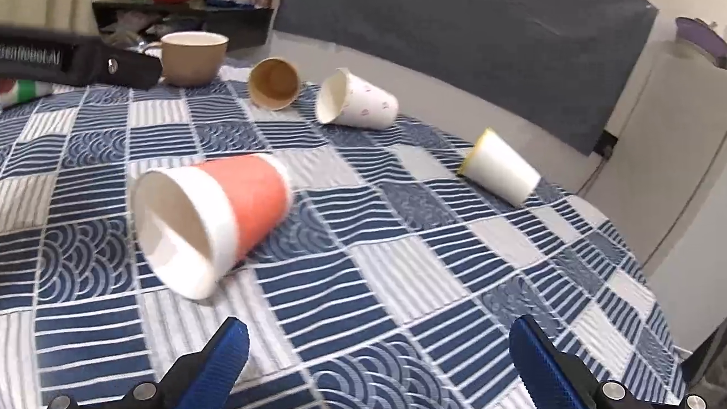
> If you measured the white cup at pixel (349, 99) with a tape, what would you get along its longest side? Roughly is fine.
0.11 m
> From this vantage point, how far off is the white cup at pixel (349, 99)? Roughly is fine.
0.38 m
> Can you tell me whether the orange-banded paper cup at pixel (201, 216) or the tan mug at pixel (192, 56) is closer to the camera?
the orange-banded paper cup
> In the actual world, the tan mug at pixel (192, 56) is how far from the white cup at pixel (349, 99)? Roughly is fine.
0.22 m
